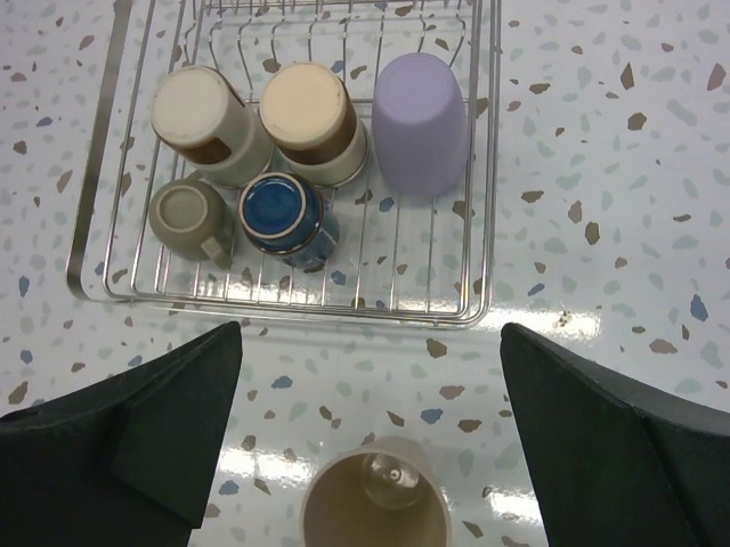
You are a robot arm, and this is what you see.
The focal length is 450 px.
The width across the lavender cup located at 419,114 works out to 7 centimeters.
Comparing how far the dark blue mug located at 288,219 and the dish rack located at 412,261 are from the camera, the nearer is the dark blue mug.
The distance between the camera and the lavender cup located at 419,114 comes out to 29 centimeters.
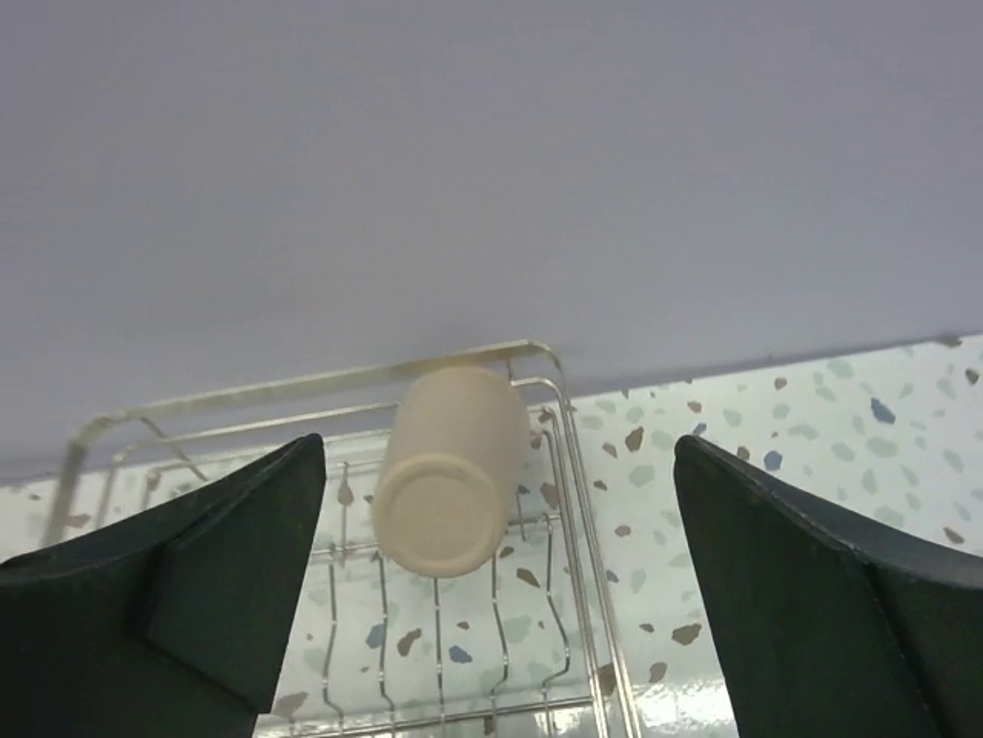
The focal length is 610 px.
The width across the beige cup located at 458,442 works out to 6 centimeters.
The distance between the camera and the beige cup located at 458,442 comes out to 28 centimeters.
